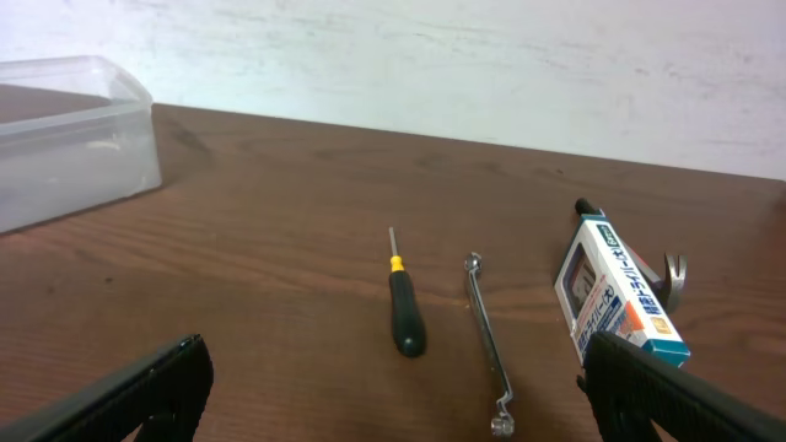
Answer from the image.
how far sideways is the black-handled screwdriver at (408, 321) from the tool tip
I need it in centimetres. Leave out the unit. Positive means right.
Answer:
1.3
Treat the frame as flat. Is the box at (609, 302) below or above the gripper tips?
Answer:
above
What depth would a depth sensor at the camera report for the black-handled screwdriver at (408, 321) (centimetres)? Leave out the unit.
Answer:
29.3
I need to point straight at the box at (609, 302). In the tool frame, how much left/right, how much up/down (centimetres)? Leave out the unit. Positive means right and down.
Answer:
[14.7, 9.0]
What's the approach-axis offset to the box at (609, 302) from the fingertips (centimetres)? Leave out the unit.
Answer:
14.8
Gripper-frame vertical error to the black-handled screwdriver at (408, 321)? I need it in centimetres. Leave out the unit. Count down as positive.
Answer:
11.9
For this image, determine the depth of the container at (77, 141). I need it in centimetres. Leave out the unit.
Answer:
34.7
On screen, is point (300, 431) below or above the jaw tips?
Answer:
below
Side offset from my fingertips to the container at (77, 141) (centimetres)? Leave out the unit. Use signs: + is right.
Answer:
-27.6
